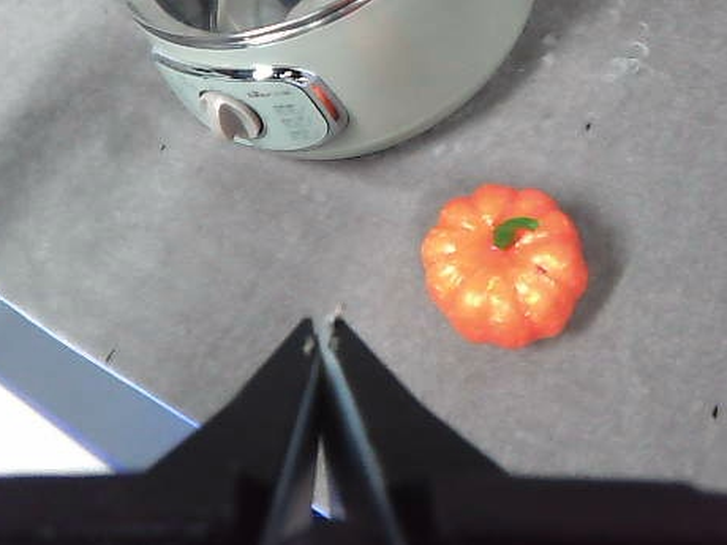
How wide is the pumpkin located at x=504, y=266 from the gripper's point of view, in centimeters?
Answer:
7.6 cm
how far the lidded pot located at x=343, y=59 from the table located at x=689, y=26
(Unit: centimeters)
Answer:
21.3 cm
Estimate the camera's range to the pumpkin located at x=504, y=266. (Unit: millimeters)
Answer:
340 mm
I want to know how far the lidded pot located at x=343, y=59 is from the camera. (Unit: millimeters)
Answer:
360 mm
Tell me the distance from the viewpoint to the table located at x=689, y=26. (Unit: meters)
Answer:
0.416 m
